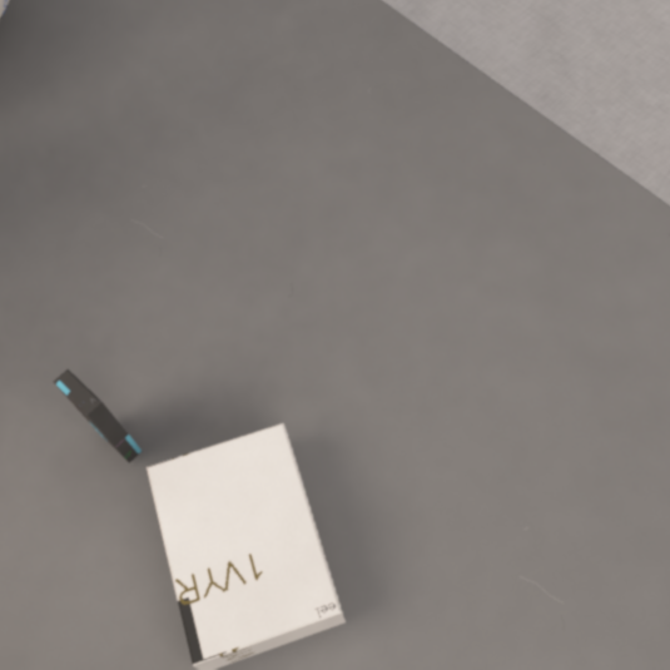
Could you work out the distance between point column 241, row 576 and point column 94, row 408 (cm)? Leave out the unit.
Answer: 8
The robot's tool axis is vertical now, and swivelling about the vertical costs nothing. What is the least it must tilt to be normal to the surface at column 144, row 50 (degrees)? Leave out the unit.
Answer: 0
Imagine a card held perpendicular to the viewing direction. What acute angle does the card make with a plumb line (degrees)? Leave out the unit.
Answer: 64
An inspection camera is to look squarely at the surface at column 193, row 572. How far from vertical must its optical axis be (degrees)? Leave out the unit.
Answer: 0
